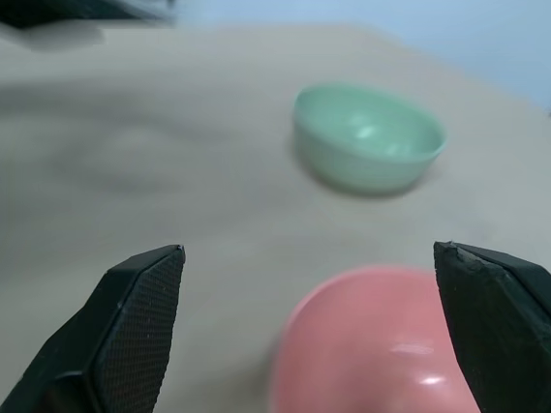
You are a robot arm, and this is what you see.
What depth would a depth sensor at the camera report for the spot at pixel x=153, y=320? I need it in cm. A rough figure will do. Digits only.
8

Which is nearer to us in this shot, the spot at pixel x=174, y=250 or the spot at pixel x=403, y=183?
spot at pixel x=174, y=250

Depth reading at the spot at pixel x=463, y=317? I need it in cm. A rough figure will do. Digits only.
8

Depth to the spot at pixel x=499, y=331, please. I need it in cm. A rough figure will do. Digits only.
7

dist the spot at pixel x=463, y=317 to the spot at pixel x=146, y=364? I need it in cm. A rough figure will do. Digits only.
7

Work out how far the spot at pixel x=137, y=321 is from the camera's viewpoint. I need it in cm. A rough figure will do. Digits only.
7

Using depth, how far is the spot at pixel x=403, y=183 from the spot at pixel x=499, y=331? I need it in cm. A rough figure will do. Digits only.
25

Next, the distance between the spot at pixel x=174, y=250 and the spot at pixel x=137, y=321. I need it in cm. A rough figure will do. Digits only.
3

